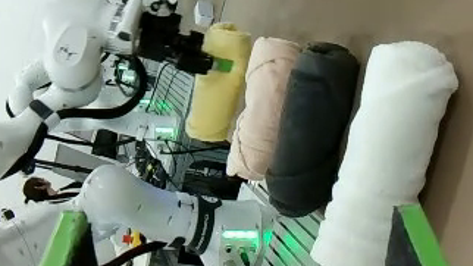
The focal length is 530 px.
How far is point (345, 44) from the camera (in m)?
0.687
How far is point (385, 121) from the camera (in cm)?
43.6
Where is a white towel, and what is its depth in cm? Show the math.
Position in the image: (384, 144)
Opposite edges: (346, 149), (424, 172)
Size in the image = sqrt((424 - 346)**2 + (172 - 149)**2) = 81 px
Real size ~ 7.3 cm
Depth = focal length * real size / size in the image = 530 * 7.3 / 81 = 47.8 cm
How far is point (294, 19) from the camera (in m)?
0.873
